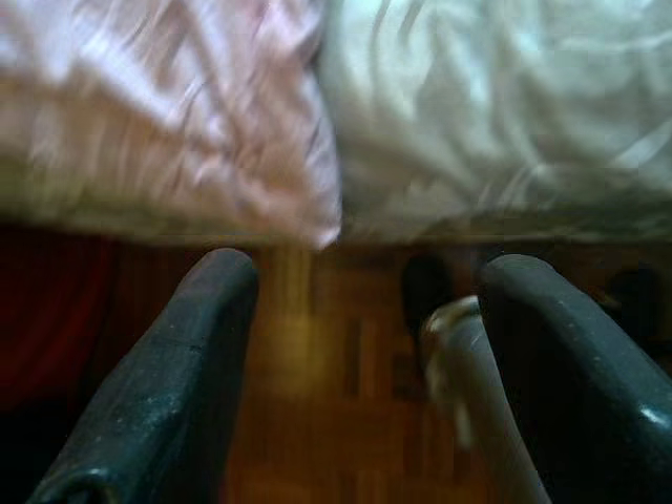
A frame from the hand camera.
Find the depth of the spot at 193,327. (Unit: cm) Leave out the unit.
6.6
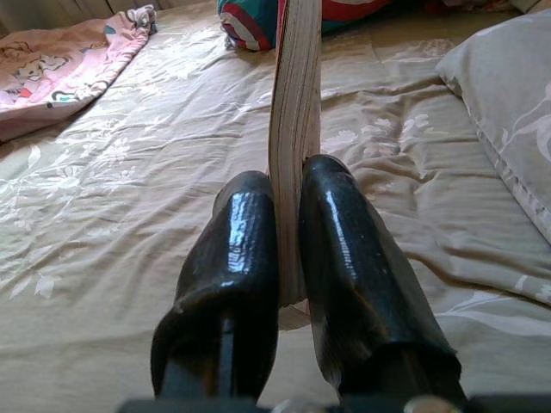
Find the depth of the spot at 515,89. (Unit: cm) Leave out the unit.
42.3
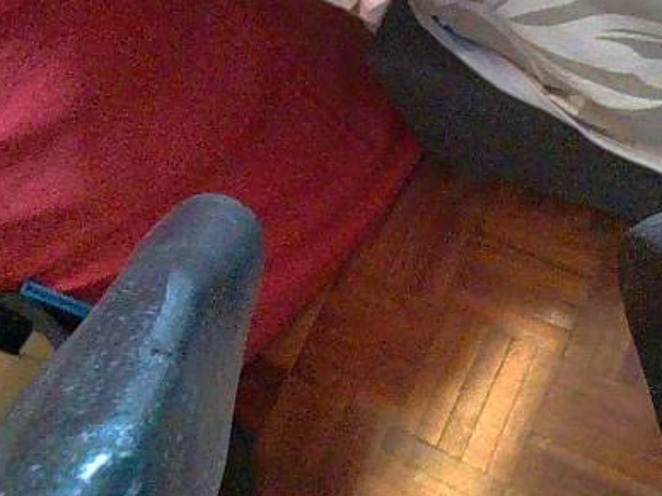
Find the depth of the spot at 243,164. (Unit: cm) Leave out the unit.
57.2
